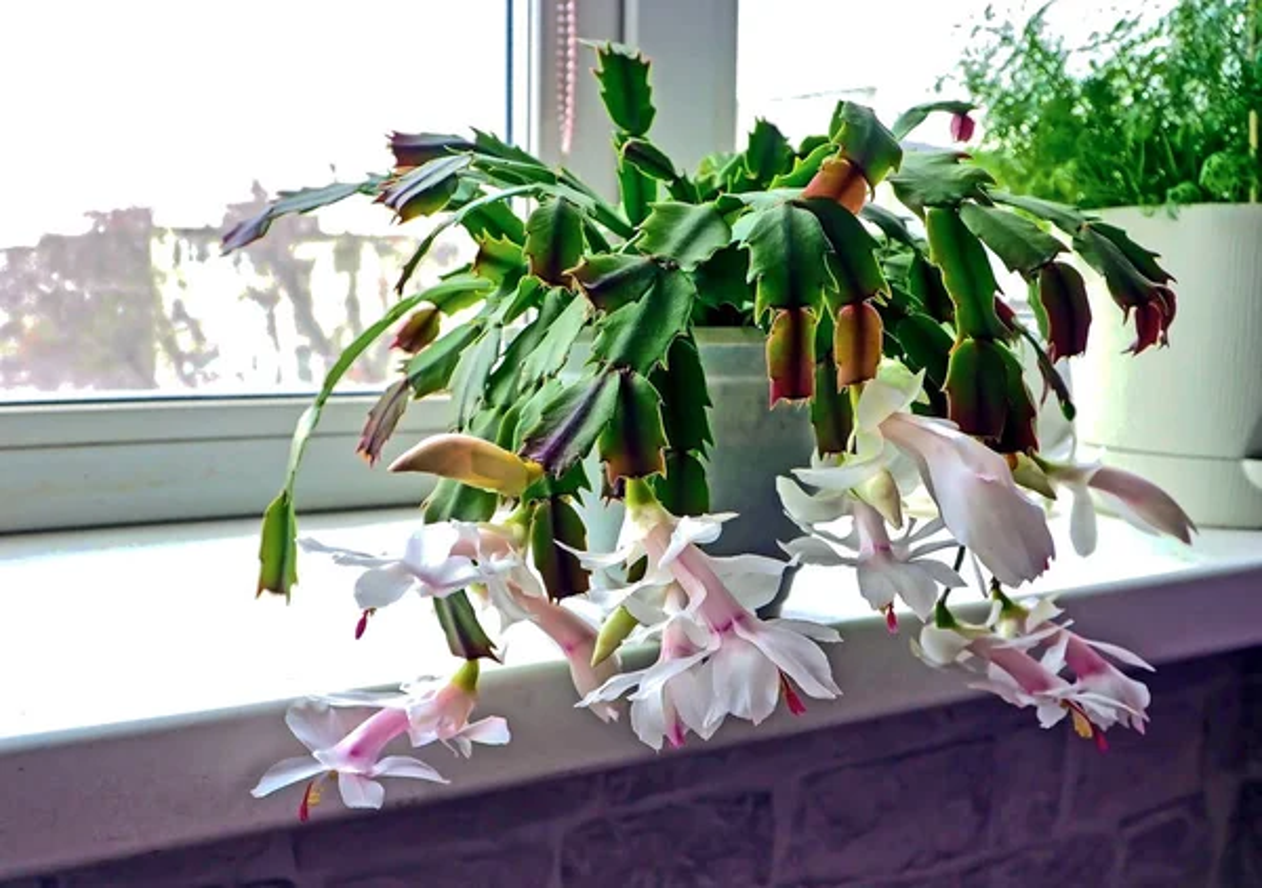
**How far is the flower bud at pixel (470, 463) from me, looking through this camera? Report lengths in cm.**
around 60.8 centimeters

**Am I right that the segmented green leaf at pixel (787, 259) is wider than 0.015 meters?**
yes

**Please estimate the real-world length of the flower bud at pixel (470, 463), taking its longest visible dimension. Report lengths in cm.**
around 4.6 centimeters

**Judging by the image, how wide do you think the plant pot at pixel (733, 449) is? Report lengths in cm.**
around 10.4 centimeters

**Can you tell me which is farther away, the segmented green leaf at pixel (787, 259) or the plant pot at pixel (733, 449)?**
the plant pot

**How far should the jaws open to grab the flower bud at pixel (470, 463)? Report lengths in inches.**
around 0.6 inches

